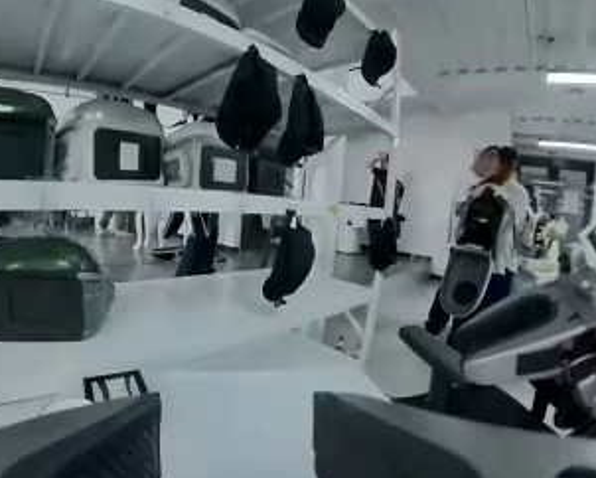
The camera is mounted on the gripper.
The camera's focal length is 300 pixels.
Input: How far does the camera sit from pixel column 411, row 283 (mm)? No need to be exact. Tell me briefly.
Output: The distance from the camera to pixel column 411, row 283 is 4493mm.
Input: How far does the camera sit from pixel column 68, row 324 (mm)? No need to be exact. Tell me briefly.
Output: The distance from the camera to pixel column 68, row 324 is 547mm.
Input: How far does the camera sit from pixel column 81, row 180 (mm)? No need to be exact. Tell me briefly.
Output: The distance from the camera to pixel column 81, row 180 is 648mm.
